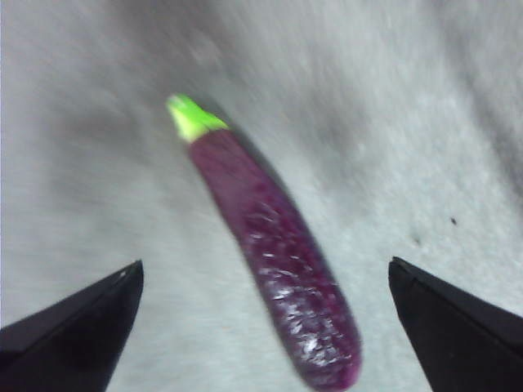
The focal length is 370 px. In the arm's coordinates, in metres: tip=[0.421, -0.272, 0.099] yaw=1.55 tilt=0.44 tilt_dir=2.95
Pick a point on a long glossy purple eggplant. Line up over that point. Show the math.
Long glossy purple eggplant: pixel (302, 296)
Where the gripper would land: (259, 259)
Offset right in the picture ≈ 0.020 m
Offset up in the picture ≈ -0.018 m
Picture right, in the arm's axes = (cos(yaw), sin(yaw)) = (cos(1.55), sin(1.55)) = (0.021, 1.000)
Picture up, in the arm's axes = (-sin(yaw), cos(yaw)) = (-1.000, 0.021)
Move = offset right × picture right + offset up × picture up = 0.020 × (0.021, 1.000) + (-0.018) × (-1.000, 0.021) = (0.018, 0.020) m
Target = tip + move = (0.421, -0.272) + (0.018, 0.020) = (0.439, -0.252) m
Length of the move = √(0.018² + 0.020²) = 0.027 m
Already lined up (within 0.02 m)? 0.027 ≥ 0.02, so no
